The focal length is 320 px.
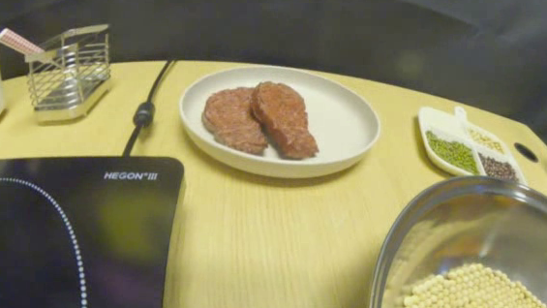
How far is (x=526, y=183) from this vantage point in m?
0.33

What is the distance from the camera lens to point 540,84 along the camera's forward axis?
1.779ft

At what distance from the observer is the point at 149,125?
0.33m

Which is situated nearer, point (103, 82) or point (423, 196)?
point (423, 196)

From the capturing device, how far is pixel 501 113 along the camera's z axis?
60.2 centimetres

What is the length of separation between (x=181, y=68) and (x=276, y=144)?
262 millimetres

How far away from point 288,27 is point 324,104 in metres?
0.20

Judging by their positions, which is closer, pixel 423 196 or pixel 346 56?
pixel 423 196

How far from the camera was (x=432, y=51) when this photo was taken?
1.701 feet

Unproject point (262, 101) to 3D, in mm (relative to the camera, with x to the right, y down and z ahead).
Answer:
(-13, -66, 339)

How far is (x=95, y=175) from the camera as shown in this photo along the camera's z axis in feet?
0.62

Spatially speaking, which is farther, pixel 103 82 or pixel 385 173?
pixel 103 82

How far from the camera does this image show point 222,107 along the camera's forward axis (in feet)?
1.13

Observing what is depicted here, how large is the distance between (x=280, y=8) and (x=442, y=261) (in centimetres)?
47.3

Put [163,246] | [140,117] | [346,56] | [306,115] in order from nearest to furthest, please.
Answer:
[163,246] < [140,117] < [306,115] < [346,56]

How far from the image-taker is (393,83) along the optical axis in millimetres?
566

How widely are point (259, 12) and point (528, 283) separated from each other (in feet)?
1.79

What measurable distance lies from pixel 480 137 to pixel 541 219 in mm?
267

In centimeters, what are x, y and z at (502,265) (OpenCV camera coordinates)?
(19.8, 10.2, 19.7)

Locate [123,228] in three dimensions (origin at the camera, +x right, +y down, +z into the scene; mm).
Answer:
(-88, 42, 160)

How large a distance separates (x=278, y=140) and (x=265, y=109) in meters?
0.05

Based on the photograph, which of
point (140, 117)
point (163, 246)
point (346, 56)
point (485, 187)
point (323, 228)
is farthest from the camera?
point (346, 56)

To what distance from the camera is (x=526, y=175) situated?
0.38 m
